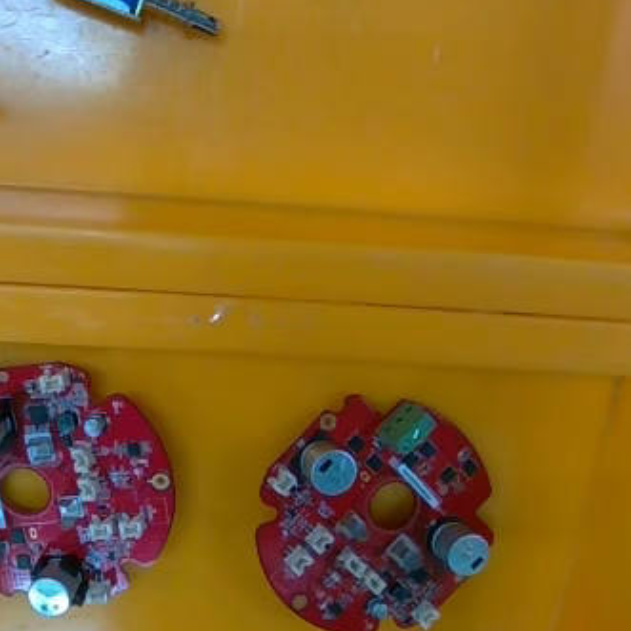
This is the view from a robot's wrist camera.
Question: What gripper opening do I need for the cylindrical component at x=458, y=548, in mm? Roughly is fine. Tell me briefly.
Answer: 21 millimetres wide.

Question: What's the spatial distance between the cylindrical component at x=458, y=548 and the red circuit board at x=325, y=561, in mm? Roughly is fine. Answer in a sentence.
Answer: I get 48 millimetres.

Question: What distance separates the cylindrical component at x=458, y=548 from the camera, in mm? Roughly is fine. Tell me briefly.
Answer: Roughly 268 millimetres.

